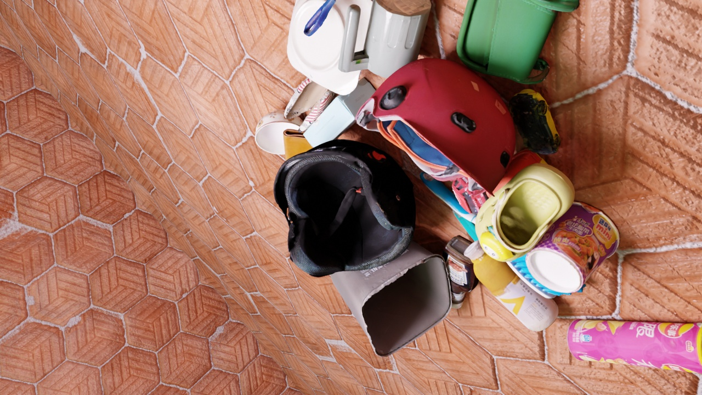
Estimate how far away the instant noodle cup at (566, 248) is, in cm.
73.8
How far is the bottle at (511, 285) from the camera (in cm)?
89.3
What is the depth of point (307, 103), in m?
0.936
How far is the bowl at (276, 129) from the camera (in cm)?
109.3
